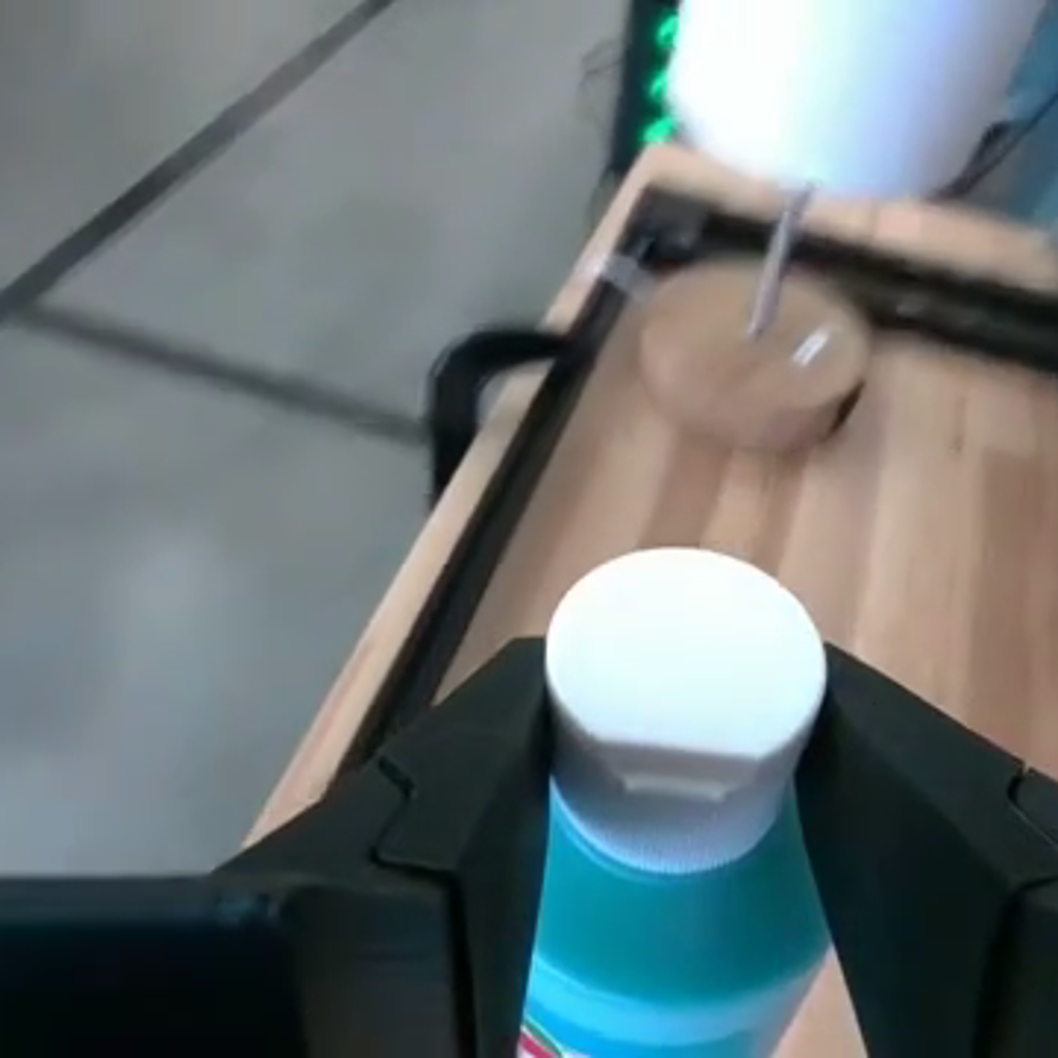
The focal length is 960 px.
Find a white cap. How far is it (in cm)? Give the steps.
Pixel: (686, 650)
Opposite edges: (686, 551), (686, 871)
Apparent span = 871 − 551 = 320 px
Real span ≈ 3.3 cm
Distance = focal length × real span ÷ apparent span = 960 × 3.3 ÷ 320 = 9.9 cm
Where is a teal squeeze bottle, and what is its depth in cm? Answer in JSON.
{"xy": [680, 950], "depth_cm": 10.0}
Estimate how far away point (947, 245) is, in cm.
71.7
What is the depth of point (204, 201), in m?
2.146
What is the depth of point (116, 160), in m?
2.229
